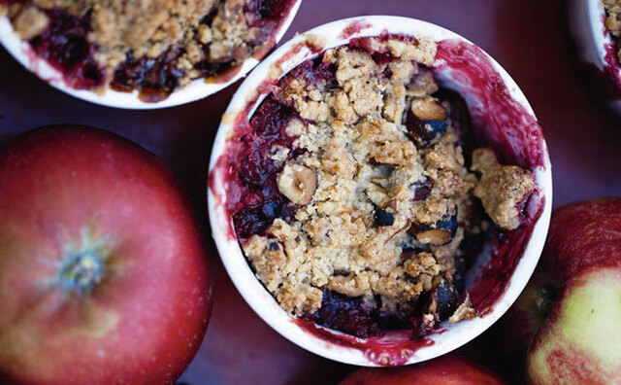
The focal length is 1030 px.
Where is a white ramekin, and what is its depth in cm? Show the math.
Location: (234, 249)
Opposite edges: (283, 45), (449, 348)
Apparent size = √((449 - 283)² + (348 - 45)²) = 345 px
Real size ≈ 9.4 cm
Distance from the camera = focal length · real size / apparent size = 1030 · 9.4 / 345 = 28.1 cm
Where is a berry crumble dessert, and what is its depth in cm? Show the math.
Location: (369, 191)
Opposite edges: (331, 51), (412, 336)
Apparent size = √((412 - 331)² + (336 - 51)²) = 296 px
Real size ≈ 8.3 cm
Distance from the camera = focal length · real size / apparent size = 1030 · 8.3 / 296 = 28.9 cm
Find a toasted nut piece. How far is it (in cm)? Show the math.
Location: (436, 231)
Opposite edges: (410, 233), (456, 227)
Apparent size = √((456 - 410)² + (233 - 227)²) = 46 px
Real size ≈ 1.3 cm
Distance from the camera = focal length · real size / apparent size = 1030 · 1.3 / 46 = 29.1 cm
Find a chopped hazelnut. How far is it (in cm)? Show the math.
Location: (298, 183)
Opposite edges: (284, 166), (310, 202)
Apparent size = √((310 - 284)² + (202 - 166)²) = 44 px
Real size ≈ 1.2 cm
Distance from the camera = focal length · real size / apparent size = 1030 · 1.2 / 44 = 28.1 cm
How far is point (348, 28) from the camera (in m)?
0.280
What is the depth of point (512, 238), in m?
0.299
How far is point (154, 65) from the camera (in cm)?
27.3
